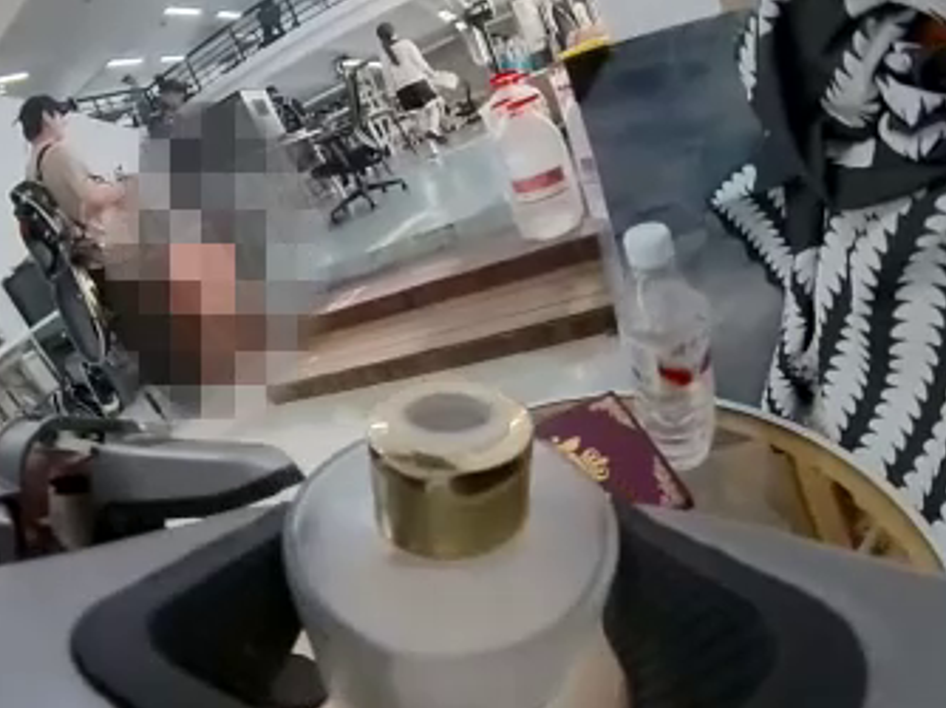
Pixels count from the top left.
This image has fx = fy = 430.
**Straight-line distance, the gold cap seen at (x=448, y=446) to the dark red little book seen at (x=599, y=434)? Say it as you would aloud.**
Thirty-six centimetres.

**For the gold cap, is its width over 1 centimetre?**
Yes.

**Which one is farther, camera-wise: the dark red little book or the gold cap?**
The dark red little book.

